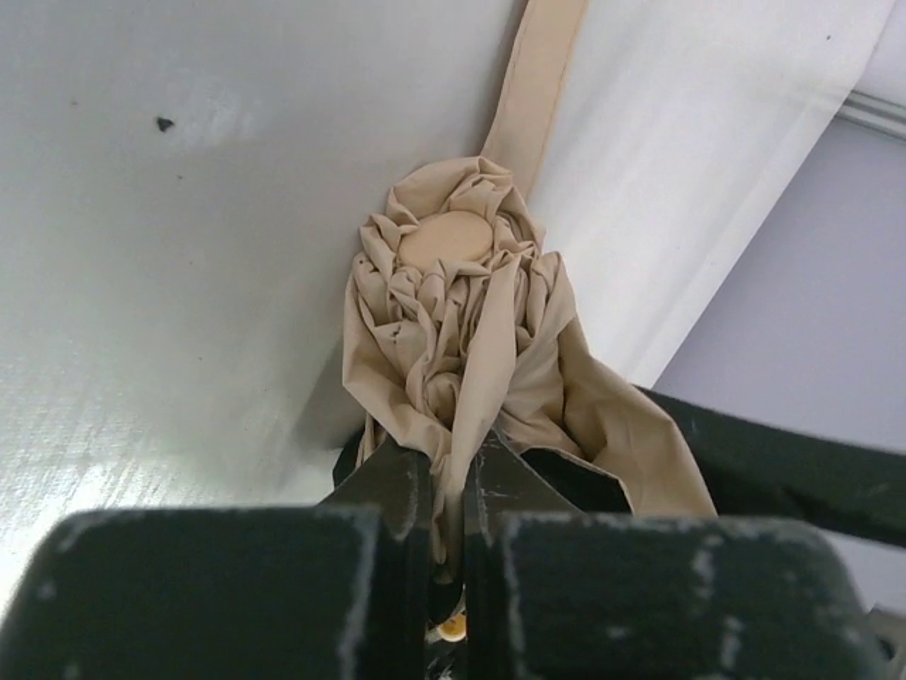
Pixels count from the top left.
How far away from the viewer does the fabric at (x=460, y=346) sit? I need it in cm. Leave out the unit.
12.4
Compute the lateral displacement of the fabric at (x=460, y=346) from the center of the fingertips. I need it in cm. Leave out the unit. Use signs: + is right.
0.3
